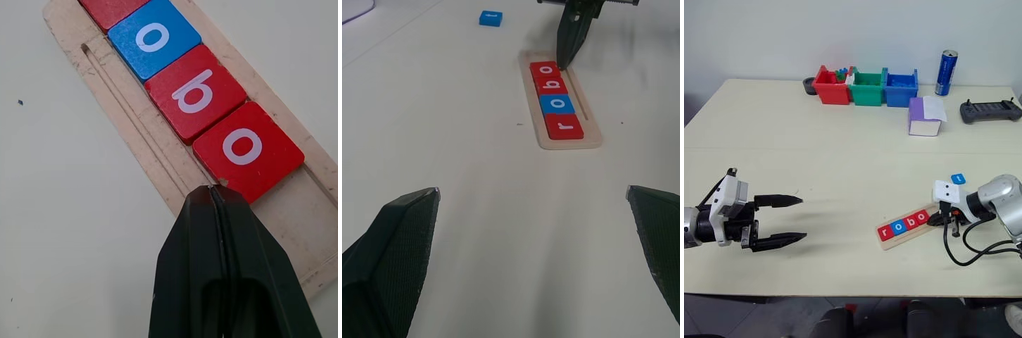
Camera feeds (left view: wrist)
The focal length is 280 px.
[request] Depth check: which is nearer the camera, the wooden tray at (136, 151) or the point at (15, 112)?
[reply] wooden tray at (136, 151)
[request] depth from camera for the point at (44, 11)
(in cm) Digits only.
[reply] 15.0
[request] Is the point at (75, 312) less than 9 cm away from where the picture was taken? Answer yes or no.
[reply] No
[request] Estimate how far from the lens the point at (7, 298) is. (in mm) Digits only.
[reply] 139
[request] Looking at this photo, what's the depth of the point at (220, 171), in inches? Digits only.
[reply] 4.2
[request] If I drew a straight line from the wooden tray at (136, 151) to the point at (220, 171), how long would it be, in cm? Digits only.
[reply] 4.1
